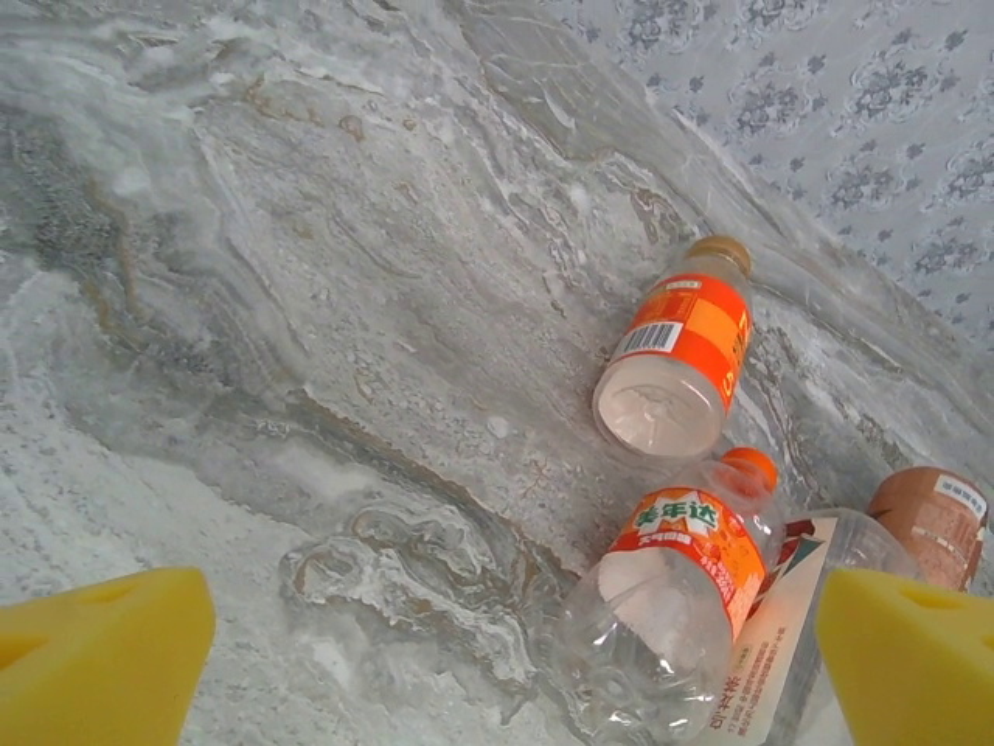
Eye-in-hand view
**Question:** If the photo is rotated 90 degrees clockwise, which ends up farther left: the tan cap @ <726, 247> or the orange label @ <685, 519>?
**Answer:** the orange label

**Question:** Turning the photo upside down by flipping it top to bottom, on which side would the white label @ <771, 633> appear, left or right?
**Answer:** right

